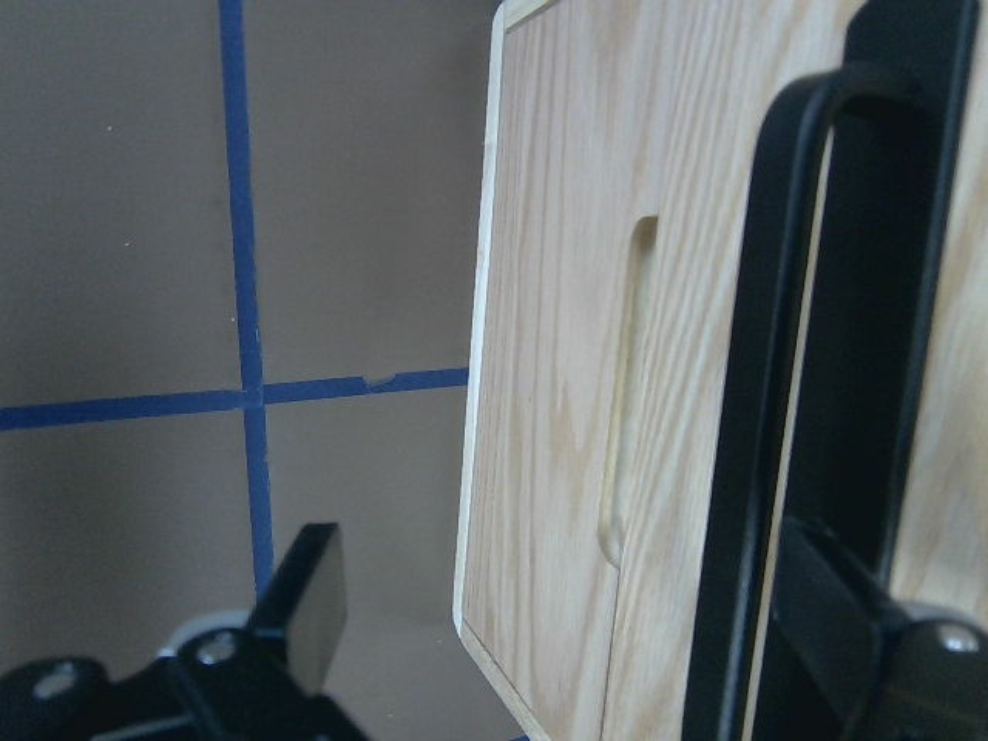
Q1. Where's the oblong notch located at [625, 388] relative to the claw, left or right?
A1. I'm going with right.

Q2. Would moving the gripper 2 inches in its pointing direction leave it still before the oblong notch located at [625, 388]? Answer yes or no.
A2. Yes.

